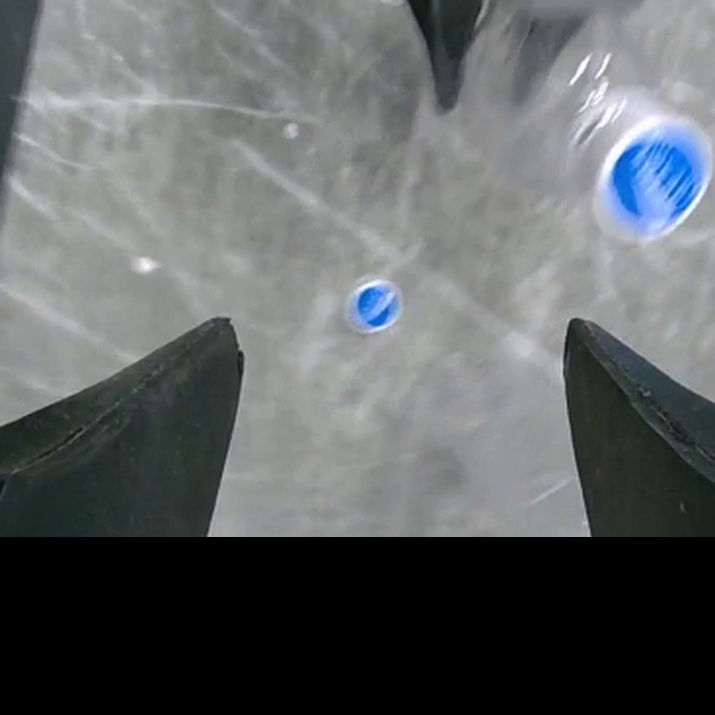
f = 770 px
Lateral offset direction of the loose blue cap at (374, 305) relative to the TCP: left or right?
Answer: Left
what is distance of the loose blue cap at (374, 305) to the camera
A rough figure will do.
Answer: ~44 centimetres
